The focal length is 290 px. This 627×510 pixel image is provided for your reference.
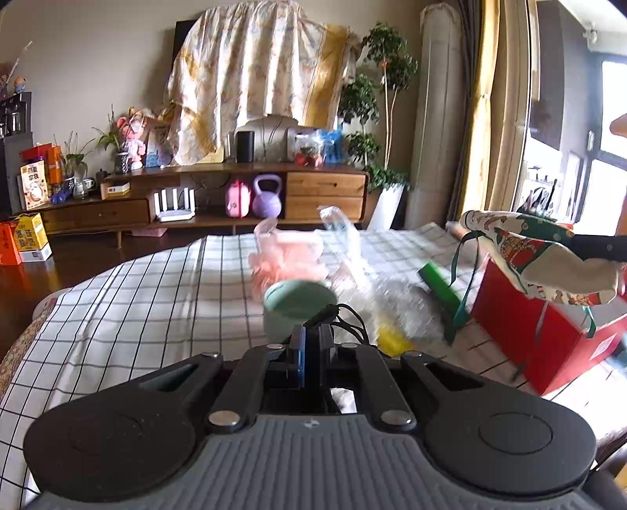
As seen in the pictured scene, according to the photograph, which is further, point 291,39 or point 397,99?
point 397,99

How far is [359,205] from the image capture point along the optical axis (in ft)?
5.882

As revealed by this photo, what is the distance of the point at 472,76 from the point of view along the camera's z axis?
1.364 meters

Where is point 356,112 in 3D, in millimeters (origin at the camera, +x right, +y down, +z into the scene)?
(277, -908, 1632)

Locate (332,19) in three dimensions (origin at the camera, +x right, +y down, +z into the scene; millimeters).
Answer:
(139, -1602, 1465)

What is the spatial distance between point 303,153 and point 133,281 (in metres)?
1.466

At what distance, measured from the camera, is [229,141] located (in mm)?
1717

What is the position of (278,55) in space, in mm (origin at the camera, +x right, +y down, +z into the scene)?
(-201, -1252, 1470)

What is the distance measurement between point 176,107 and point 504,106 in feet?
6.580

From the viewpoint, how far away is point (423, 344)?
0.364 m

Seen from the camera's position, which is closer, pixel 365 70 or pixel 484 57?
pixel 484 57

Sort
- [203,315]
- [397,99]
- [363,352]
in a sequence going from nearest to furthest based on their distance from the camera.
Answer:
1. [363,352]
2. [203,315]
3. [397,99]

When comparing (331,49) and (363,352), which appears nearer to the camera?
(363,352)

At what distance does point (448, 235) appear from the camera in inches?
28.21

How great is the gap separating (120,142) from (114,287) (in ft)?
5.230

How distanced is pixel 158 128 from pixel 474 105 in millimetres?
1989

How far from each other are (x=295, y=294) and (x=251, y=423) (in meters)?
0.304

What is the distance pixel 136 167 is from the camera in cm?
158.2

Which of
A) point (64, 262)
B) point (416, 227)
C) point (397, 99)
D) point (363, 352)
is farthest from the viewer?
point (416, 227)

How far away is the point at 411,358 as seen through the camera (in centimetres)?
8.4

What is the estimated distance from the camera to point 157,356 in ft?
1.014

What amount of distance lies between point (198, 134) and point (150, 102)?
423 millimetres

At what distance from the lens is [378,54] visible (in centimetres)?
146.8
